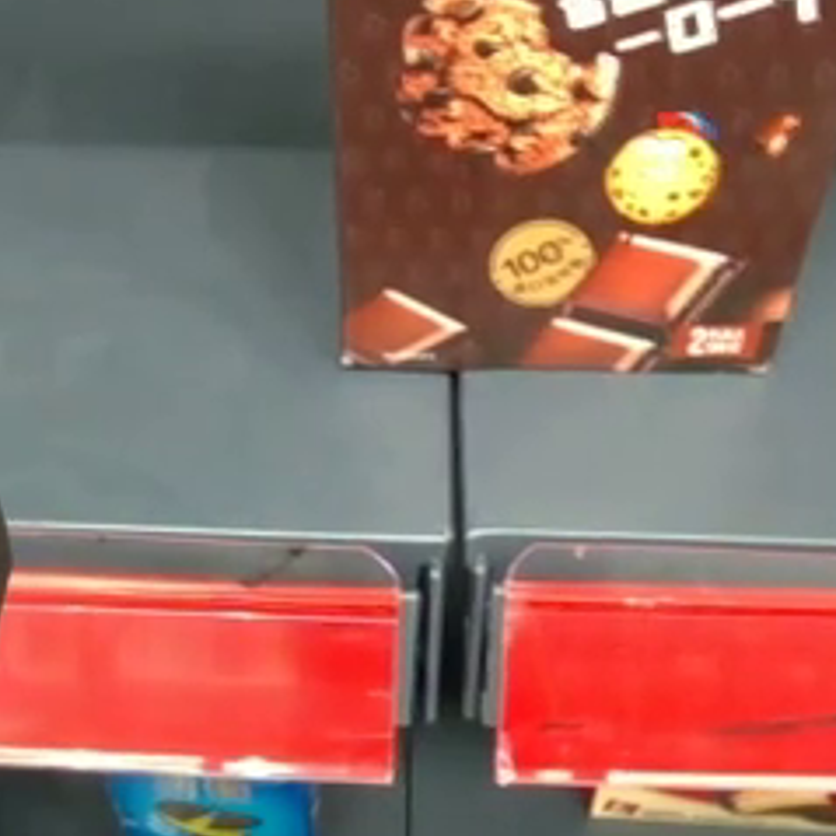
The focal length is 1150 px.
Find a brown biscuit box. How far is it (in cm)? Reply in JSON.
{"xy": [592, 89], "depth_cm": 20.4}
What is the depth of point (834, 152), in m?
0.210
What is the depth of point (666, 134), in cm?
21.0
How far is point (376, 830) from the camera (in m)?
0.647
